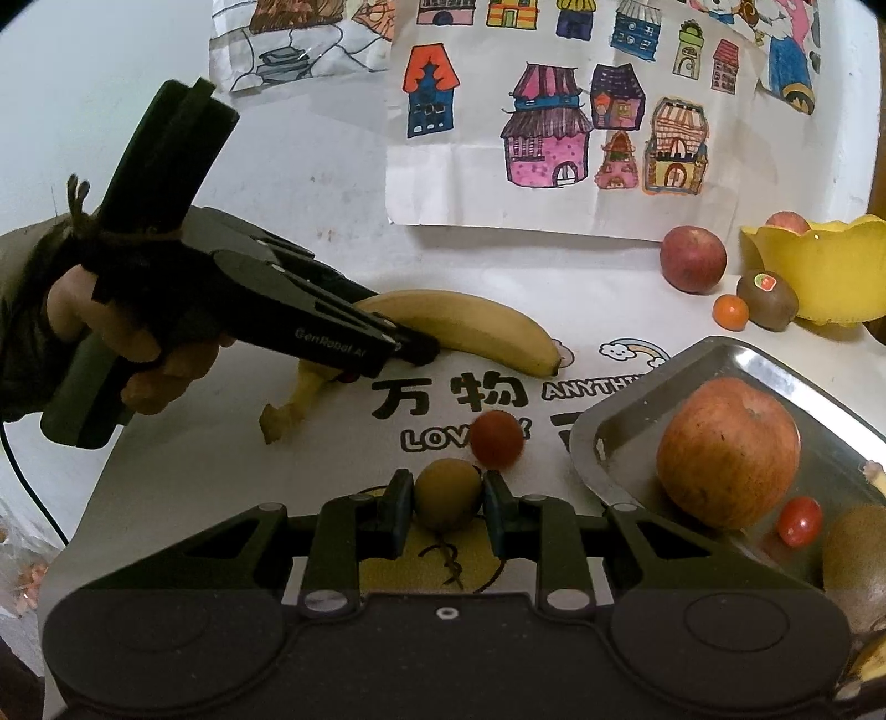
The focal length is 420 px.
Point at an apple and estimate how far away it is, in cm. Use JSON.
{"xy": [727, 452], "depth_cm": 13.0}
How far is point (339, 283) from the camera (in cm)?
23.6
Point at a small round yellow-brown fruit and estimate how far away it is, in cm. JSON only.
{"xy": [447, 493], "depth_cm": 12.4}
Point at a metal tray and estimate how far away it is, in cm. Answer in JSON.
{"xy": [621, 420], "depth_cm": 20.0}
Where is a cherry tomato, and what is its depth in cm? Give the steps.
Location: (497, 440)
Opposite edges: (481, 414), (512, 466)
Span in pixels = sqrt((512 - 481)**2 + (466 - 414)**2) = 61 px
Real span ~ 2.8 cm
Depth = focal length * real span / span in pixels = 420 * 2.8 / 61 = 19.3 cm
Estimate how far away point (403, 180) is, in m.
0.305
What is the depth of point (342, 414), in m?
0.216
